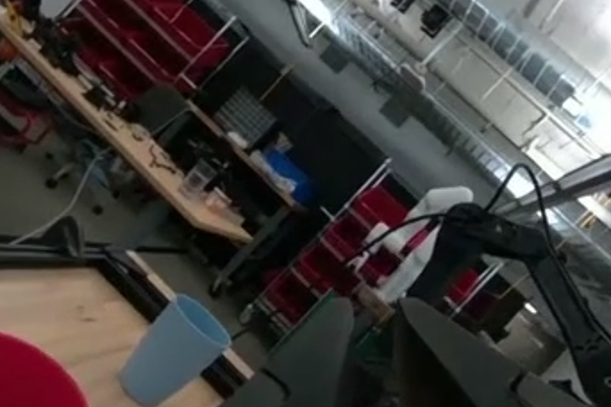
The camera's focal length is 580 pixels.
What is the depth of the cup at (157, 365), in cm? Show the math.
Actual size ≈ 11.6 cm
Endpoints: (129, 394), (209, 314)
Apparent size = √((209 − 129)² + (394 − 314)²) = 113 px
Depth = focal length × actual size ÷ apparent size = 580 × 11.6 ÷ 113 = 59.5 cm
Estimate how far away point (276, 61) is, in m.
4.859
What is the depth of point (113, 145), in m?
2.175
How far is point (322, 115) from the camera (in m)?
4.768
